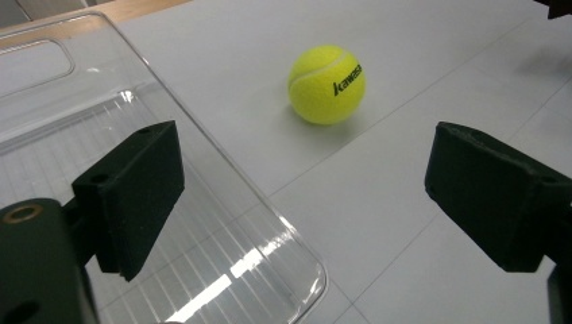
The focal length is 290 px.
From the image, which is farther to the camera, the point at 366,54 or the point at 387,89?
the point at 366,54

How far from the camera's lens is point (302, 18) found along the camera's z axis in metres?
0.38

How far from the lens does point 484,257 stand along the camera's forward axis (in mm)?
208

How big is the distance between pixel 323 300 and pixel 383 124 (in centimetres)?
17.1

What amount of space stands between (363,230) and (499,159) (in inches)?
5.91

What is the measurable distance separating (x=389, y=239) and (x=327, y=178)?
6.5cm

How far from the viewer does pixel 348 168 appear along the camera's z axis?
0.24m

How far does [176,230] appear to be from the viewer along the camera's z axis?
0.20 m

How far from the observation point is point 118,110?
26.5 cm

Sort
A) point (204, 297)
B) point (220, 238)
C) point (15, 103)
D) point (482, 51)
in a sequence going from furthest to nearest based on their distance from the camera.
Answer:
1. point (482, 51)
2. point (15, 103)
3. point (220, 238)
4. point (204, 297)

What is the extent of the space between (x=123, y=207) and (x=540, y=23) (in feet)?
1.92

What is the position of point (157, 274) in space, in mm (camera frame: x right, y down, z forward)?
(-80, 70, 182)

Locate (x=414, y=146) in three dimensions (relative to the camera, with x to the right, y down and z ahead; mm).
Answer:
(117, -14, 266)

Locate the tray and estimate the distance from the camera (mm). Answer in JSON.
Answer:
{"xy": [81, 101], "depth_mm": 268}

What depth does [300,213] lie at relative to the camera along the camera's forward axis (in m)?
0.22

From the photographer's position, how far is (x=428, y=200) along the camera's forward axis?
23.3 centimetres

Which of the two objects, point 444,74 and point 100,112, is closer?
point 100,112

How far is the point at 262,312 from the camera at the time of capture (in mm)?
174
